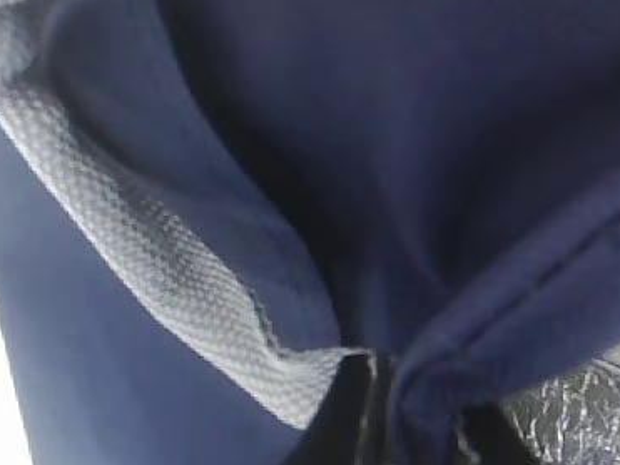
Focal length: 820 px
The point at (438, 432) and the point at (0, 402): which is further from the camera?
The point at (0, 402).
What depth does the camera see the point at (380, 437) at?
9.5 centimeters.
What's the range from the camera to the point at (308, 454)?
9.1 centimeters.
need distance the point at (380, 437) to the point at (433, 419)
0.7 centimeters.
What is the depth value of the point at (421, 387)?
10.2 centimeters.
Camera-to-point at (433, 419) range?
9.8 centimeters.
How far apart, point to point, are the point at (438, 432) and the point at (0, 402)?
25.7 centimeters.
